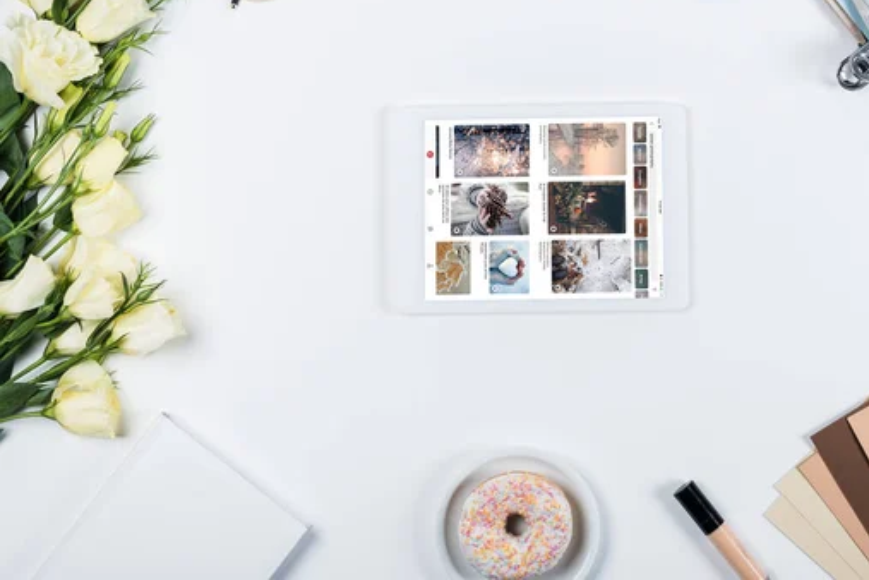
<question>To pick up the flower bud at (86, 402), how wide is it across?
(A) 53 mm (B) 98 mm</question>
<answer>(A) 53 mm</answer>
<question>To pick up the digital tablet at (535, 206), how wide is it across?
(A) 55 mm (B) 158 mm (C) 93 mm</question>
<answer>(B) 158 mm</answer>
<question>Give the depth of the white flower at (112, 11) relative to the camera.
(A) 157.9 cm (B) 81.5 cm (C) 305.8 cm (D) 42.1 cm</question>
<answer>(B) 81.5 cm</answer>
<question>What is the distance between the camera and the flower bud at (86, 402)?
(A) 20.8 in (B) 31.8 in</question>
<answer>(B) 31.8 in</answer>
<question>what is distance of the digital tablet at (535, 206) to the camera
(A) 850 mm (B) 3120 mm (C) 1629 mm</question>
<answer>(A) 850 mm</answer>
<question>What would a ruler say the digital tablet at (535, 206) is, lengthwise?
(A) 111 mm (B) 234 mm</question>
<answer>(B) 234 mm</answer>
